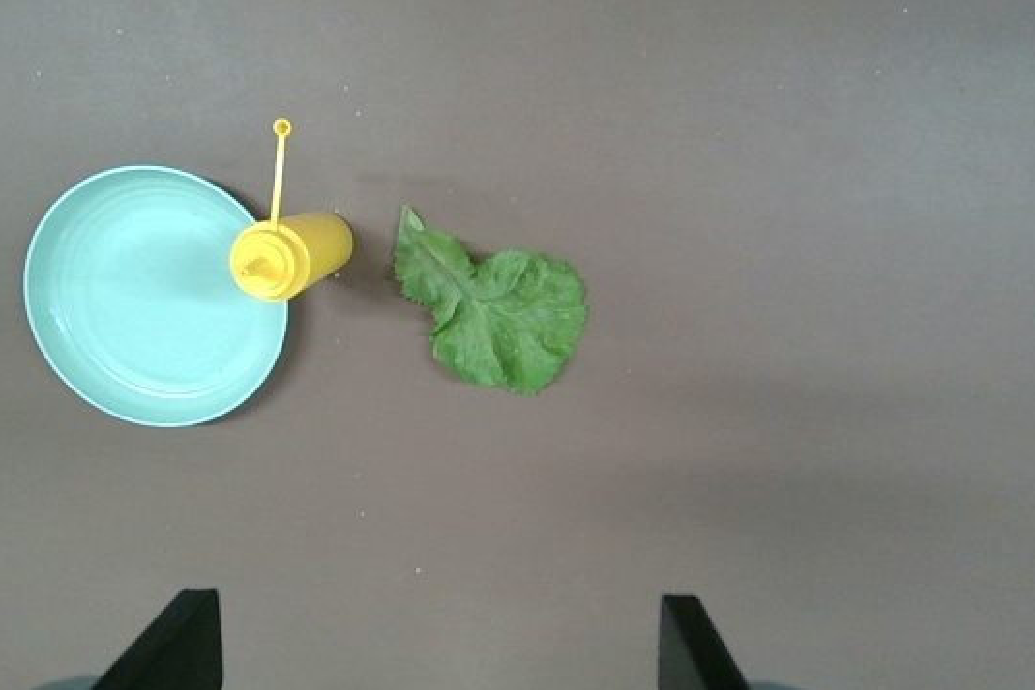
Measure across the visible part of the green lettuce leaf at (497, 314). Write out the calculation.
Physical size ≈ 14.3 cm
Edge pixels: (400, 281), (575, 342)
Size in pixels = √((575 − 400)² + (342 − 281)²) = 185 px
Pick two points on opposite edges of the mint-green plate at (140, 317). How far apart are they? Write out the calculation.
Physical size ≈ 19.8 cm
Edge pixels: (101, 175), (202, 422)
Size in pixels = √((202 − 101)² + (422 − 175)²) = 267 px
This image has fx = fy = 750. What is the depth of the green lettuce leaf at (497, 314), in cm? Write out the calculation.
Distance from the camera = focal length × physical size ÷ size in pixels = 750 × 14.3 ÷ 185 = 58.0 cm
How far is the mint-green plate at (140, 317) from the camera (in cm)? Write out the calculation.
Distance from the camera = focal length × physical size ÷ size in pixels = 750 × 19.8 ÷ 267 = 55.6 cm
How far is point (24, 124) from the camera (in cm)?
55.7
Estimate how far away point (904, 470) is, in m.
0.609
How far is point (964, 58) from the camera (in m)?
0.544
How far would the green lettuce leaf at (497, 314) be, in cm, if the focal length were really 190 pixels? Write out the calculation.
Distance from the camera = focal length × physical size ÷ size in pixels = 190 × 14.3 ÷ 185 = 14.7 cm
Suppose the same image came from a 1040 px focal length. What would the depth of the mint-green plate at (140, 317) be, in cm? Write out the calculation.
Distance from the camera = focal length × physical size ÷ size in pixels = 1040 × 19.8 ÷ 267 = 77.1 cm
